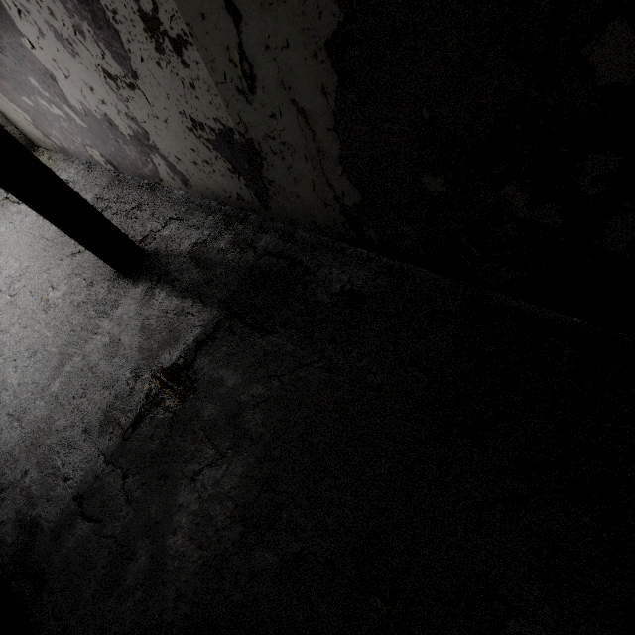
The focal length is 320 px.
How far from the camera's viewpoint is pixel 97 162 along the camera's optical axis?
759 centimetres

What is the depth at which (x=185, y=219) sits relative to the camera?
236 inches

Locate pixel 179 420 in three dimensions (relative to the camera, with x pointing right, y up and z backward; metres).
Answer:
(-1.82, -1.35, -4.18)

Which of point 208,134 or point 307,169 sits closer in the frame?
point 307,169

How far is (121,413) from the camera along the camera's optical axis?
444cm

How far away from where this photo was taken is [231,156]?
444 centimetres

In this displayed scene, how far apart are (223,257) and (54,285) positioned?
3.57m

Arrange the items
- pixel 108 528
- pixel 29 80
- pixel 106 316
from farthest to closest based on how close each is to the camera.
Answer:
1. pixel 29 80
2. pixel 106 316
3. pixel 108 528

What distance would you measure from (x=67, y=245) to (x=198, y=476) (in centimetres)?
571

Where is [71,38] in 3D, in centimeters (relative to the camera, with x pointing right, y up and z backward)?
(-315, 359, -408)

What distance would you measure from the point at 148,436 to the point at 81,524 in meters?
1.20

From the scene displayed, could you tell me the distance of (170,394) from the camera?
14.4 ft

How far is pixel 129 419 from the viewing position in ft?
14.3

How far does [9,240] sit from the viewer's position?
7.15 metres

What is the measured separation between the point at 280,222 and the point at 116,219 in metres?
3.71

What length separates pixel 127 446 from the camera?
13.8 feet

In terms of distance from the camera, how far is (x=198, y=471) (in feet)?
12.5

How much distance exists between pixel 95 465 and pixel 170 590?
1.85 meters

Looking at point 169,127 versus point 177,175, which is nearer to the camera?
point 169,127

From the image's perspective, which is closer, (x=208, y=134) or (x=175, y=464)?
(x=175, y=464)

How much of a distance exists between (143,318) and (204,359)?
4.86 feet

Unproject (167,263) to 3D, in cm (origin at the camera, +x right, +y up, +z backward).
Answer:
(-264, 95, -557)

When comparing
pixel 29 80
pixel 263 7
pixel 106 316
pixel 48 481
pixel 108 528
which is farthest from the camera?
pixel 29 80
